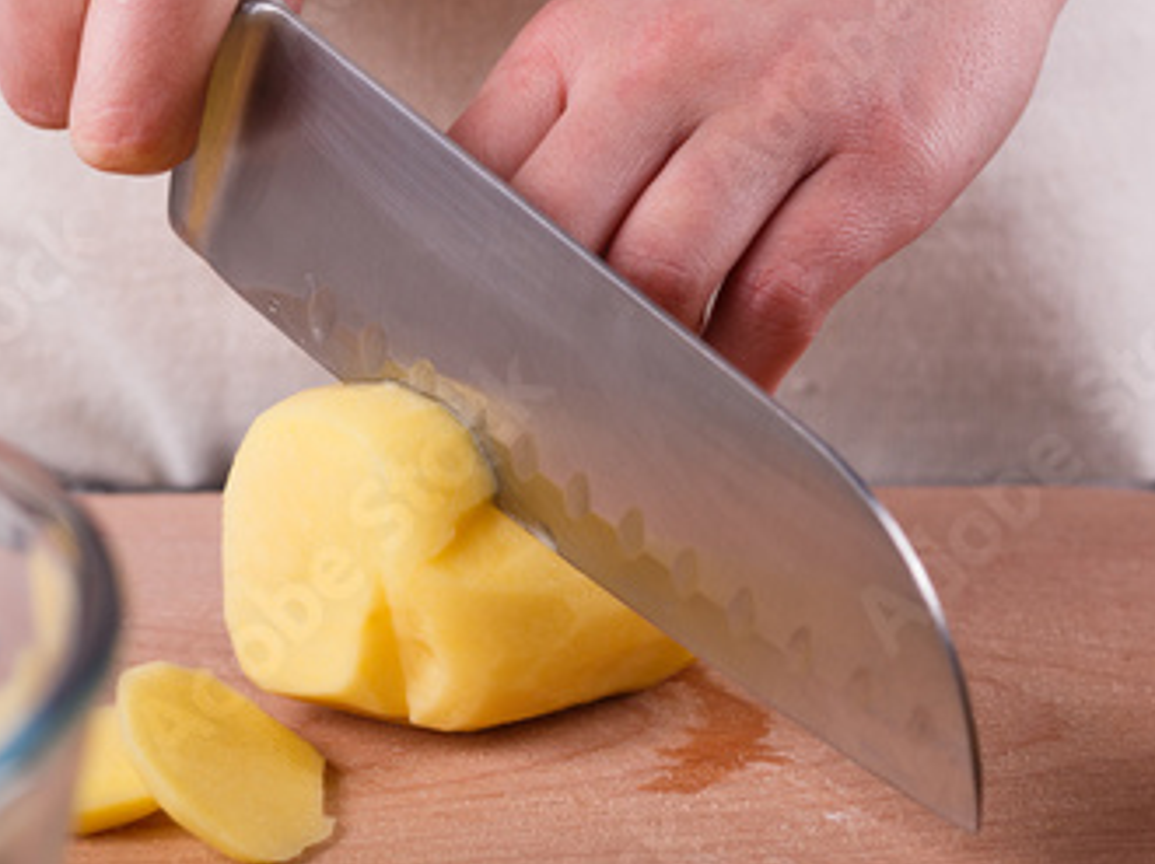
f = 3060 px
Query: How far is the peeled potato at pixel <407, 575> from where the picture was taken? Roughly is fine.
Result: 51 centimetres
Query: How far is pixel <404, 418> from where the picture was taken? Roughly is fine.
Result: 51 centimetres
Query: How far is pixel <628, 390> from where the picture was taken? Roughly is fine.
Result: 50 centimetres
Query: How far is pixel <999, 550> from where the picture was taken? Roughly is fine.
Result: 59 centimetres
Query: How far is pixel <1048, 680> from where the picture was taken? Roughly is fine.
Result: 54 centimetres
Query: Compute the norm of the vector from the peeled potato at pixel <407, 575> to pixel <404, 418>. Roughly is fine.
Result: 3 centimetres
